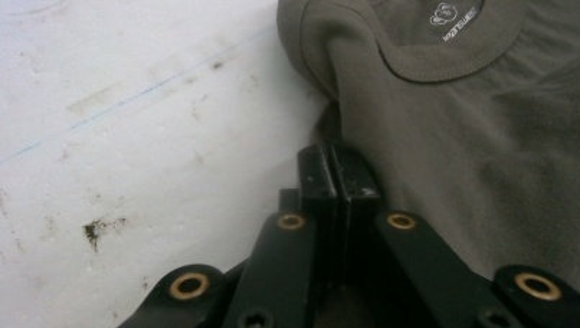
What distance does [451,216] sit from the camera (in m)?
0.093

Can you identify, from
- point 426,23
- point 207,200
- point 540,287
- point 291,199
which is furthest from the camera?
point 426,23

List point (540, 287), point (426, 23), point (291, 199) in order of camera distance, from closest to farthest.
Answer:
1. point (540, 287)
2. point (291, 199)
3. point (426, 23)

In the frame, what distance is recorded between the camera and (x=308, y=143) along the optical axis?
0.118 metres

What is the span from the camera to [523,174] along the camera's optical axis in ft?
0.319

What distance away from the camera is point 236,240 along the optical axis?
0.341 feet

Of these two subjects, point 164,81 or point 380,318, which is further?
point 164,81

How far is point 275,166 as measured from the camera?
0.376ft

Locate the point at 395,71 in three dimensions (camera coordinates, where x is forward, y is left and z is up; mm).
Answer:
(115, -39, 34)

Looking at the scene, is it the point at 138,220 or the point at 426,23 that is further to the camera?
the point at 426,23

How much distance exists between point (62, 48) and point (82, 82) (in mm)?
20

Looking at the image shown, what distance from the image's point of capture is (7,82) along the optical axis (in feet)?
0.396

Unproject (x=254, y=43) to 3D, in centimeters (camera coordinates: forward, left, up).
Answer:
(13.4, 1.5, 5.2)

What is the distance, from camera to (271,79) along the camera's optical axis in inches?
5.04

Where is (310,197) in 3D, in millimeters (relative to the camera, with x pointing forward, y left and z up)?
(76, -5, -8)

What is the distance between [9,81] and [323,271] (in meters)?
0.137

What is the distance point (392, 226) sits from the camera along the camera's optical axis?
0.234 ft

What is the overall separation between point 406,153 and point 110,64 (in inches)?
4.69

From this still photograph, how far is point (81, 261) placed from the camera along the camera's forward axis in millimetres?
99

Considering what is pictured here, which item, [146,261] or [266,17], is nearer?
[146,261]

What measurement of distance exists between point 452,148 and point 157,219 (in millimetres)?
101

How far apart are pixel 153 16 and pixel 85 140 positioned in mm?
62

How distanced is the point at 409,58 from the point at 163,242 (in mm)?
111
